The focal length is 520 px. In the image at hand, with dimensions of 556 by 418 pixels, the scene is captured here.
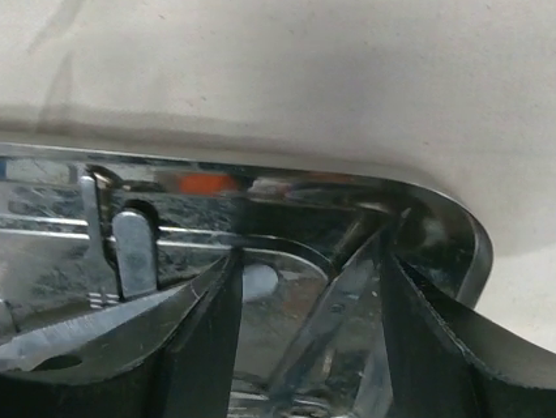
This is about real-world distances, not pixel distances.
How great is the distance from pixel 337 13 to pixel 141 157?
0.192 ft

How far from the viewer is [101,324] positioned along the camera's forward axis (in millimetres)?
168

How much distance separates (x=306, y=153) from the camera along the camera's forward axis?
126mm

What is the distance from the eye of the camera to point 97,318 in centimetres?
16.8

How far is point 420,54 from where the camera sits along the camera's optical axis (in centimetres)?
10.7

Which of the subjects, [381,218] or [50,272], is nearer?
[381,218]

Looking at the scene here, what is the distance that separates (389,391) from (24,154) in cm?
14.7

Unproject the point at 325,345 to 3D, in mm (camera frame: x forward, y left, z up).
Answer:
(177, -17, -47)

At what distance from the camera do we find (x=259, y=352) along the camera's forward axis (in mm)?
182

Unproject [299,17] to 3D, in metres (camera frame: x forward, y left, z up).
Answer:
(0.104, -0.004, 0.039)

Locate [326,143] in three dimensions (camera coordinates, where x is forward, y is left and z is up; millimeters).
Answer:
(124, -12, 16)

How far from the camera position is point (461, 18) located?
0.101m

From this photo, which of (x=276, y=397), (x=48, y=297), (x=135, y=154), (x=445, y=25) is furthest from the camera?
(x=276, y=397)

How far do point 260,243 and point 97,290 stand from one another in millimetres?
58

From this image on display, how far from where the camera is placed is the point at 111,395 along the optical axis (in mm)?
56

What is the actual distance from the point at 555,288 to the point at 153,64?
0.433 ft

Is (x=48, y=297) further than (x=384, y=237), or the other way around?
(x=48, y=297)

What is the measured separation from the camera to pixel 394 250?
0.142 metres

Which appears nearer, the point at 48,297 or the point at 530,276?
the point at 530,276

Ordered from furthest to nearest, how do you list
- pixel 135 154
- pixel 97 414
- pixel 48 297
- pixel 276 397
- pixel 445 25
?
pixel 276 397 → pixel 48 297 → pixel 135 154 → pixel 445 25 → pixel 97 414

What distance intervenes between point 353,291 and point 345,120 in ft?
0.197

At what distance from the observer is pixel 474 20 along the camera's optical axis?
0.332 ft

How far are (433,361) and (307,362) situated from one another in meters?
0.110
